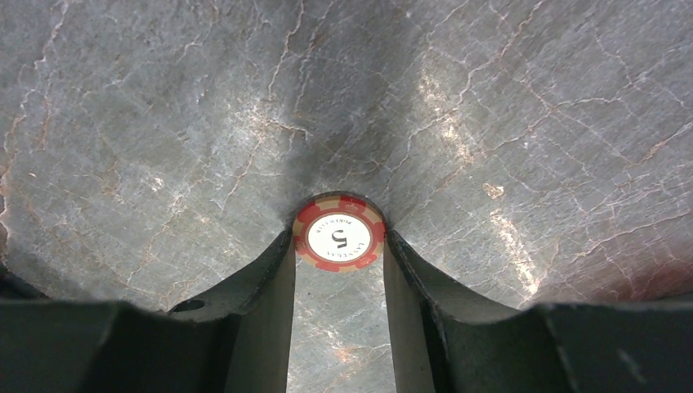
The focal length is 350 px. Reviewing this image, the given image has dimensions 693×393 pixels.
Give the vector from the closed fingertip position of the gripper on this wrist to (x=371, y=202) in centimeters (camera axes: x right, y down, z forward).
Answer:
(1.2, -1.5, -0.8)

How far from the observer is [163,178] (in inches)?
5.37

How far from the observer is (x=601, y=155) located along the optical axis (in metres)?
0.128

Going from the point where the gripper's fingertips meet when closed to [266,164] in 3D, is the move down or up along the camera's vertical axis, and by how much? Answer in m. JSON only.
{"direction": "up", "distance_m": 0.029}

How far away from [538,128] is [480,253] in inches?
2.33

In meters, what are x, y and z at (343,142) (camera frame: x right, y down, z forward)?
(0.000, -0.020, 0.126)

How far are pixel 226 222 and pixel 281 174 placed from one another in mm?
34

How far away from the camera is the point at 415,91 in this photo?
116 mm

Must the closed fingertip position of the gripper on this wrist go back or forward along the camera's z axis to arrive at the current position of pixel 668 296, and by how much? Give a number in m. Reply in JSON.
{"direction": "forward", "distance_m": 0.020}

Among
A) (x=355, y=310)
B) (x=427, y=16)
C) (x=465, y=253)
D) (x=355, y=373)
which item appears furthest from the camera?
(x=355, y=373)

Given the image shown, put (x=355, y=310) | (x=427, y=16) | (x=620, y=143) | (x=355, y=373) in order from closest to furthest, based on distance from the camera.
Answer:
1. (x=427, y=16)
2. (x=620, y=143)
3. (x=355, y=310)
4. (x=355, y=373)

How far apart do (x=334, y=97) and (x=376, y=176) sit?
0.034 metres

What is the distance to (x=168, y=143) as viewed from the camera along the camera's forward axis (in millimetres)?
128

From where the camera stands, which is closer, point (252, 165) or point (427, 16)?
point (427, 16)

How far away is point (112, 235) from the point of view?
0.153m

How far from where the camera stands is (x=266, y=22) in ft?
0.344

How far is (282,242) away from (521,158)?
93mm

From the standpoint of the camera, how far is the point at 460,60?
4.34 inches

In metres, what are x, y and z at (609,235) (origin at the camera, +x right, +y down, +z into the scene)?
(0.113, 0.016, 0.149)

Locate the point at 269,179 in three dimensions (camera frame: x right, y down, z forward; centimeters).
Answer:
(-2.9, -0.7, 13.6)

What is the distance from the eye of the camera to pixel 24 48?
11.0 centimetres

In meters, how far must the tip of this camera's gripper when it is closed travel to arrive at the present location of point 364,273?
0.025

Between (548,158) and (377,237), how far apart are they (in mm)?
71

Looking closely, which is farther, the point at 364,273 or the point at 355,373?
the point at 355,373

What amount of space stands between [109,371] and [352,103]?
101mm

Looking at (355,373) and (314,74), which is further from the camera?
(355,373)

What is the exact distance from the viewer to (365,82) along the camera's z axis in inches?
4.50
